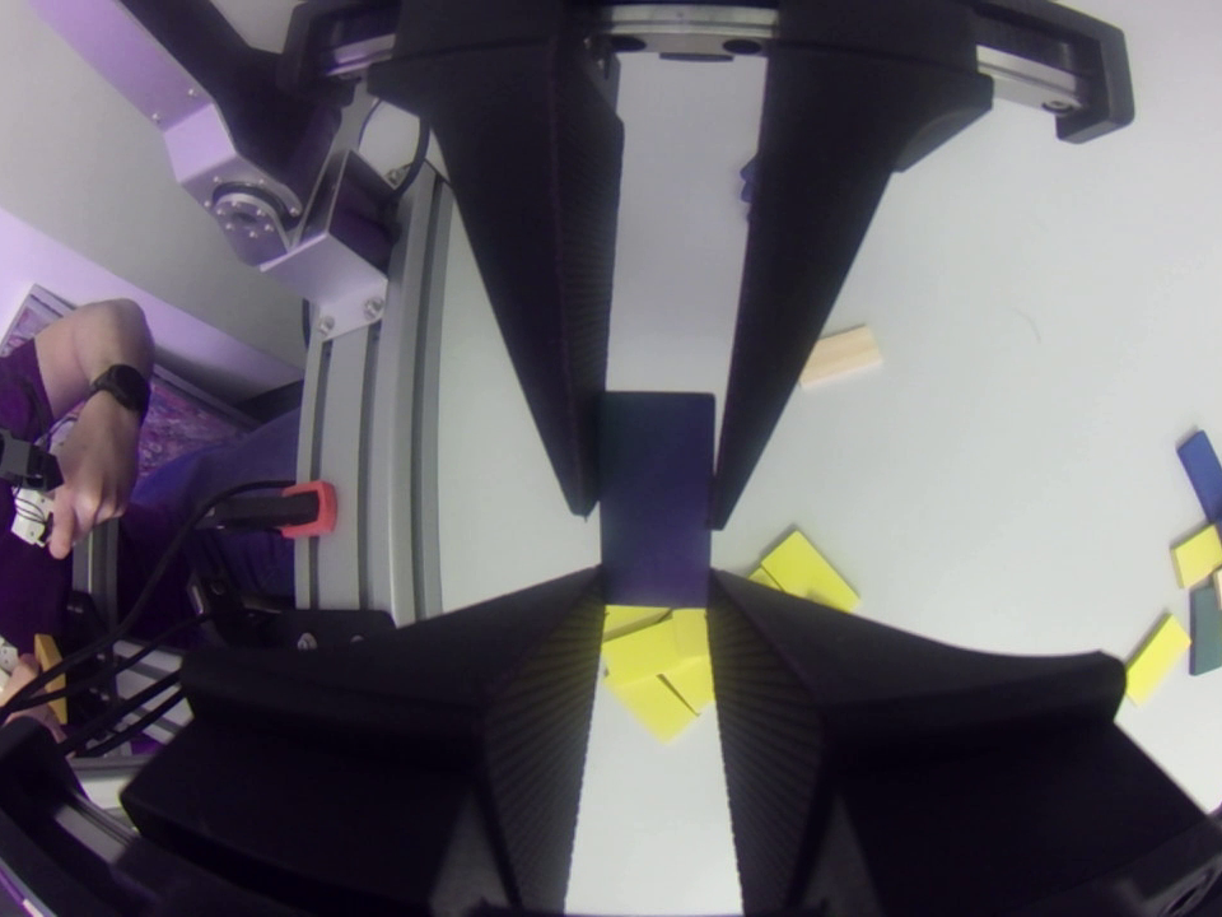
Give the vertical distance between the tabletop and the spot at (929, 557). Approx. 0.0 cm
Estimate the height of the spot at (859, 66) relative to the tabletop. Approx. 20.4 cm
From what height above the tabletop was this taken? Approx. 25.7 cm
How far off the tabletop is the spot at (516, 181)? Approx. 20.0 cm
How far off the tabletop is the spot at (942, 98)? Approx. 20.0 cm
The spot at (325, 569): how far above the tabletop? Approx. 3.9 cm
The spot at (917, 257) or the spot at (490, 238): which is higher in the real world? The spot at (490, 238)
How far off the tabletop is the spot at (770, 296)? Approx. 18.3 cm
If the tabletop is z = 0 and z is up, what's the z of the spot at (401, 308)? Approx. 3.9 cm
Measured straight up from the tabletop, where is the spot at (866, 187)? Approx. 19.2 cm
